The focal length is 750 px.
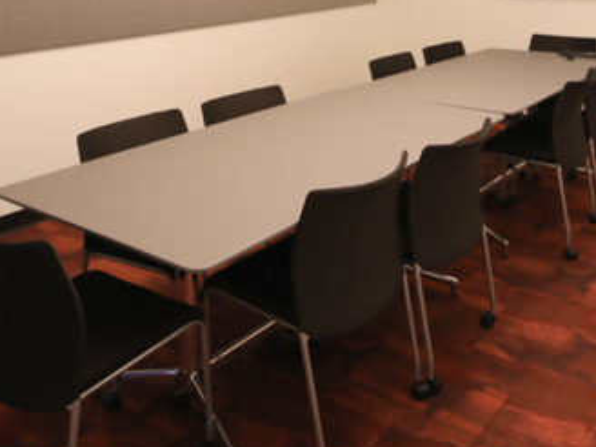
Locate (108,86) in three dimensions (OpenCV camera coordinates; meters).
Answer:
(-1.18, -0.87, 4.67)

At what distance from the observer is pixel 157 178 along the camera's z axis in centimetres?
257

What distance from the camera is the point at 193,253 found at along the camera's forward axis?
6.41 feet

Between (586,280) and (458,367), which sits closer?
(458,367)

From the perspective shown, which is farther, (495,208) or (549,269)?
(495,208)

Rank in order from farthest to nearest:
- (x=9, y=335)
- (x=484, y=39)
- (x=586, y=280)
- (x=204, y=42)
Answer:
(x=484, y=39), (x=204, y=42), (x=586, y=280), (x=9, y=335)

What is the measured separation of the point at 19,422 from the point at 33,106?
86.6 inches

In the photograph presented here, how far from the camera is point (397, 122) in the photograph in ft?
10.3

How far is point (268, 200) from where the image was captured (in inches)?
90.5

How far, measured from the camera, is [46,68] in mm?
4325

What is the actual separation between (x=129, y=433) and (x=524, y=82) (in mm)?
2609

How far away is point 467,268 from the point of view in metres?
3.62

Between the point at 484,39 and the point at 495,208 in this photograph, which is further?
the point at 484,39

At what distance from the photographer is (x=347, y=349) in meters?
2.99

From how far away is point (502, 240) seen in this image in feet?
12.3

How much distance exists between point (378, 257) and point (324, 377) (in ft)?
2.32

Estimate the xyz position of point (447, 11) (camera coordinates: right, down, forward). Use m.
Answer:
(1.32, -1.86, 6.33)

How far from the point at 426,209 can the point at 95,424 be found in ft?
4.38

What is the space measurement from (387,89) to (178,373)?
1.88m

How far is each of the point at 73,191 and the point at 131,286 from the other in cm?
36

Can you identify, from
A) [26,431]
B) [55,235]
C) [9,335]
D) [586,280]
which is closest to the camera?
[9,335]

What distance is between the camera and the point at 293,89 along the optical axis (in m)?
6.09

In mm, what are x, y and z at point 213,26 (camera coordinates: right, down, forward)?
(-598, -1412, 5256)
